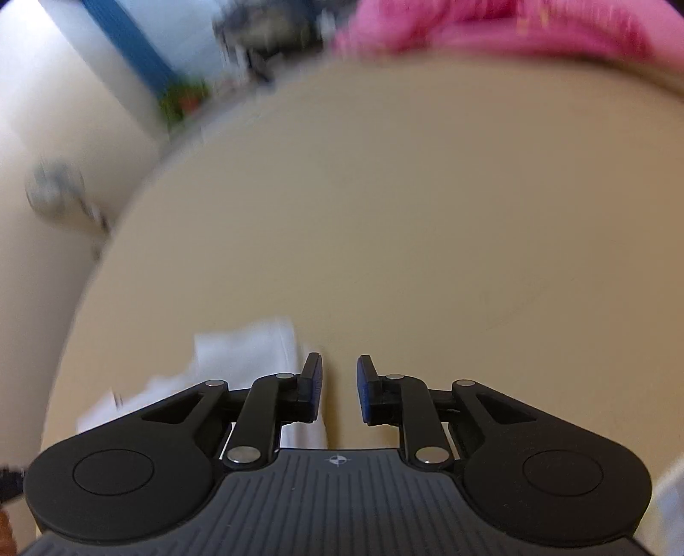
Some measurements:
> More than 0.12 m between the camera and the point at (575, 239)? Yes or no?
Yes.
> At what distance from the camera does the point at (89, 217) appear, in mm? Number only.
1647
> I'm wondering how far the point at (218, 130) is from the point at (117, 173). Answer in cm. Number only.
106.0
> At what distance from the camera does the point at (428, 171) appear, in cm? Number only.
36.3
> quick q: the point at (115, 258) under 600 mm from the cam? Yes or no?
No.
